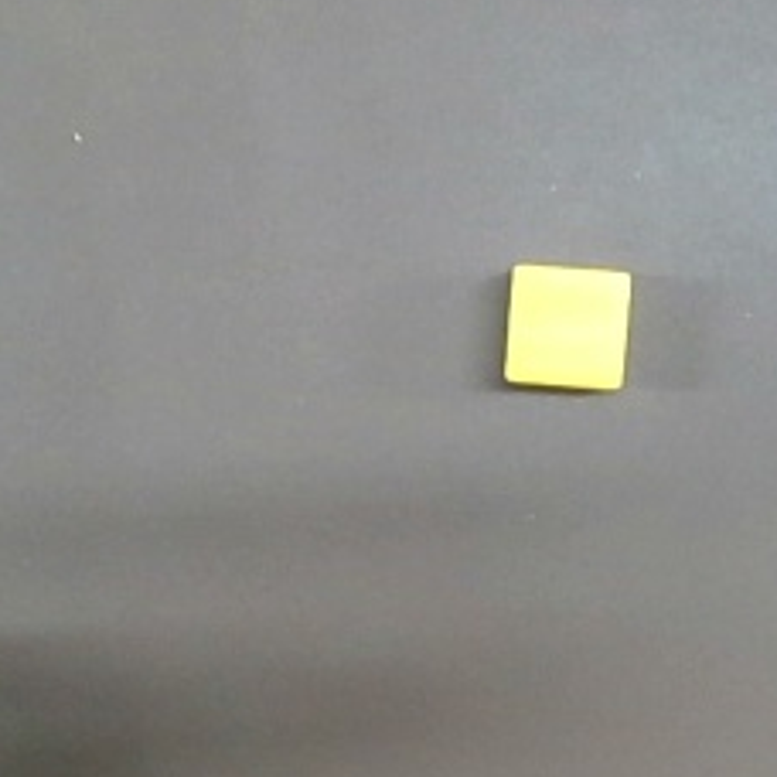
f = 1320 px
Input: Can I get the width of the block at (570, 318)? (Unit: cm)
Output: about 5.0cm
